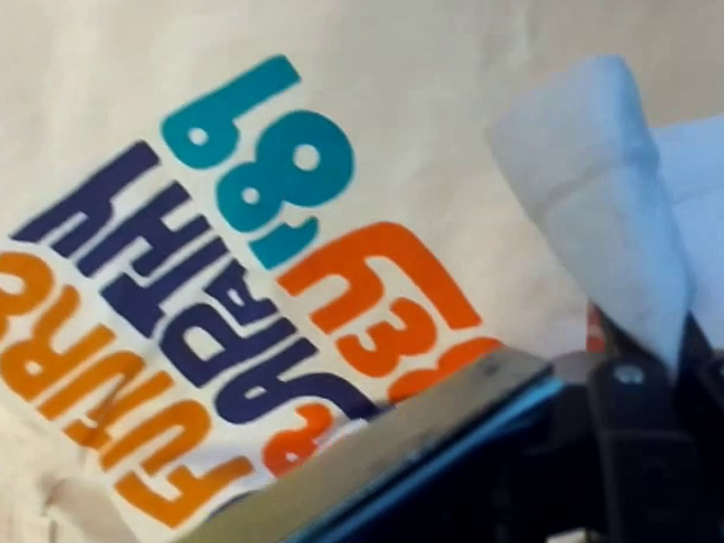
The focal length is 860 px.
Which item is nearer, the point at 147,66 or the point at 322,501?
the point at 322,501

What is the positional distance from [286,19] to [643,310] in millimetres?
179

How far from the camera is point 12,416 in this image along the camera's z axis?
13.38 inches

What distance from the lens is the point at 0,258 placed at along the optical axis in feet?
1.06

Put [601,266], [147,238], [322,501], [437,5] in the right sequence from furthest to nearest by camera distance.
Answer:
[147,238] > [437,5] > [601,266] > [322,501]

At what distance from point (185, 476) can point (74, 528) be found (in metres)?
0.04

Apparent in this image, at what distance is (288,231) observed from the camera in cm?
30.9

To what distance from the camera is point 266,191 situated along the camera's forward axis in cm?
30.5

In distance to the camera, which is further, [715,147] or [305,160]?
[305,160]

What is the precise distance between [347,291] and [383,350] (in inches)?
0.99

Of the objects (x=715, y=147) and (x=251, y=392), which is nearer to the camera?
(x=715, y=147)

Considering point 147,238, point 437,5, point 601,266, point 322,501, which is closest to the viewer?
point 322,501

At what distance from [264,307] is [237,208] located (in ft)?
0.12

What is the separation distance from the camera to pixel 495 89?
0.907 ft

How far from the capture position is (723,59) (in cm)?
24.5

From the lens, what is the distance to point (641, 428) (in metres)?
0.11

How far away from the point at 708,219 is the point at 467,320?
0.479 feet

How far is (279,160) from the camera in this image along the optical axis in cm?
30.1

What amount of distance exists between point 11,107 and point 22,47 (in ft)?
0.07

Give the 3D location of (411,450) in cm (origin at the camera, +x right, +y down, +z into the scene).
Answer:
(0.7, 2.3, 11.1)

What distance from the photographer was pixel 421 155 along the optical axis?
29.0 cm

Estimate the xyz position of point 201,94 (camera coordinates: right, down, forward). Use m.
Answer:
(-0.052, -0.059, 0.297)

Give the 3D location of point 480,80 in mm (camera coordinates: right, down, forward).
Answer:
(39, -62, 277)
